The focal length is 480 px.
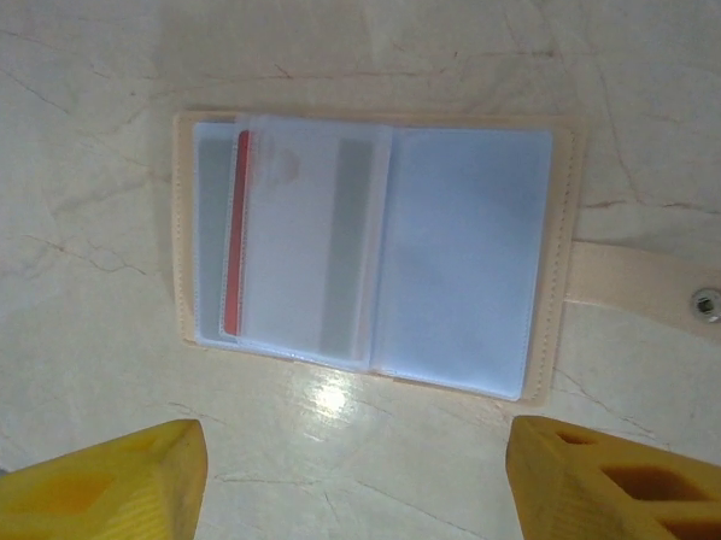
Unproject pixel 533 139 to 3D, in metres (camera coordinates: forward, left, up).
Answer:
(0.165, -0.060, 0.045)

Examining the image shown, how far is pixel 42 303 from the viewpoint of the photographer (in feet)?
0.806

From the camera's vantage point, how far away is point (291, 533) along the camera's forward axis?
227 mm

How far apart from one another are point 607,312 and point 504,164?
0.209 feet

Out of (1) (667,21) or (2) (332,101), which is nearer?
(1) (667,21)

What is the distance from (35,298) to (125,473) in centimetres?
22.6

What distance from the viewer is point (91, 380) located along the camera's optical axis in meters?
0.246

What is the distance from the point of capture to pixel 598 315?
0.170m

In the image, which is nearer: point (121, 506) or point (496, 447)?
point (121, 506)

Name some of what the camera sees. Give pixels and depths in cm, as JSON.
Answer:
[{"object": "table", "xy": [76, 71], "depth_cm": 21.3}]

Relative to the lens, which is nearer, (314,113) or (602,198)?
(602,198)

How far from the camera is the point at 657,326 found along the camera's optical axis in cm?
16.5

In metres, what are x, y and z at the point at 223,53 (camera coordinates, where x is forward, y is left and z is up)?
(0.191, 0.056, 0.089)

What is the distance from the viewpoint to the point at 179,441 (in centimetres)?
8.1

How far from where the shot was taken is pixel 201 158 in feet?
0.655

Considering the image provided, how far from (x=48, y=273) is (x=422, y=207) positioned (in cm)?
19.8

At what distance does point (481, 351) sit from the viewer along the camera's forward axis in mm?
176

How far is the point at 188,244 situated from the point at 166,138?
0.157ft
